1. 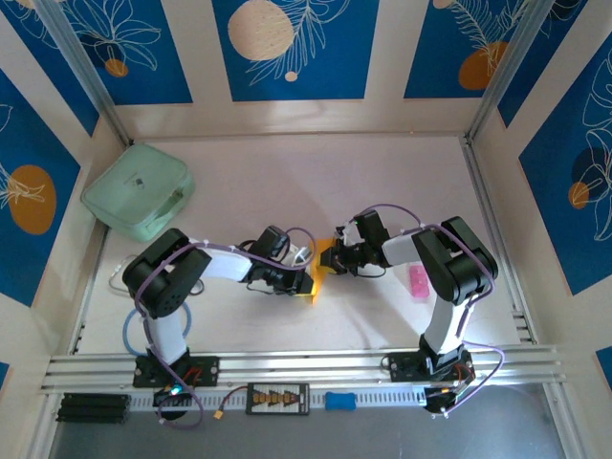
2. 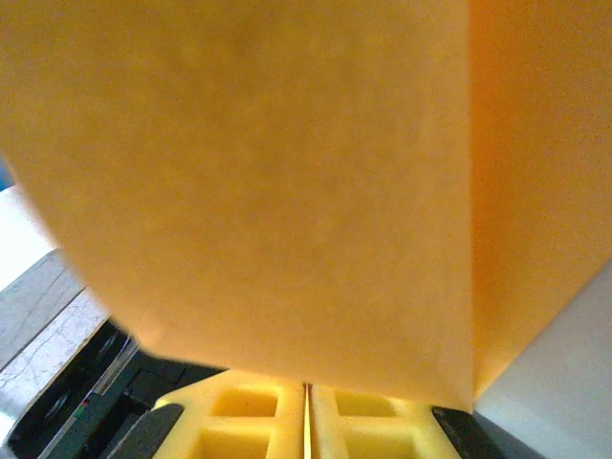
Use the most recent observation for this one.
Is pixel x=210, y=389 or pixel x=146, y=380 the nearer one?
pixel x=210, y=389
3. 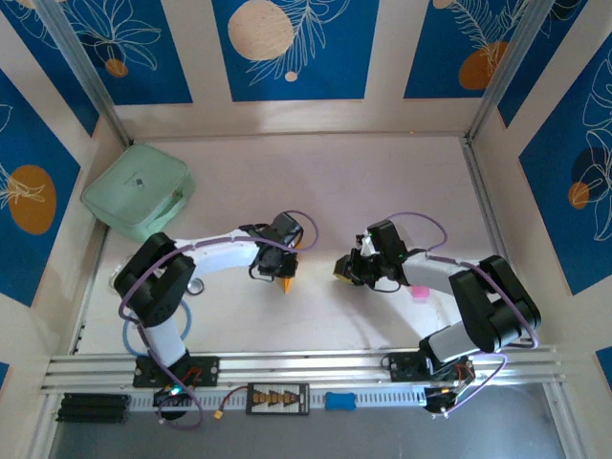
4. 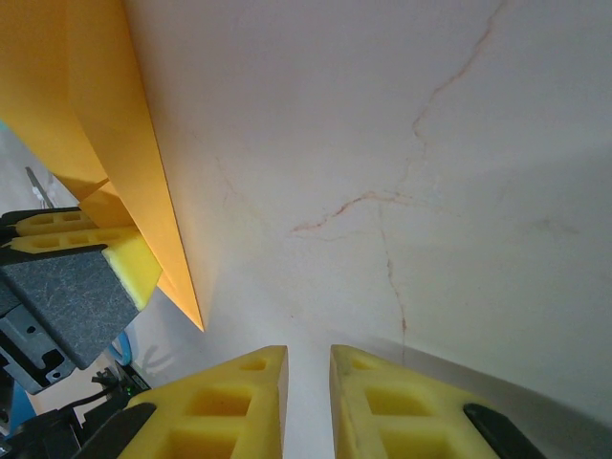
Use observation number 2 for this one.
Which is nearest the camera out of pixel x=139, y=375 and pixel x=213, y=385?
pixel x=213, y=385
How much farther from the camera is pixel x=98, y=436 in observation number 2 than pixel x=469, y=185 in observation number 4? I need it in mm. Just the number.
56
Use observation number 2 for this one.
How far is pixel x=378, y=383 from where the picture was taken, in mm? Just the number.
71
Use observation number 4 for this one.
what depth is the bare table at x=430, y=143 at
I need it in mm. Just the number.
76
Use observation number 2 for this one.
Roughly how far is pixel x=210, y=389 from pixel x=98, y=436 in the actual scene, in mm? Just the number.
91
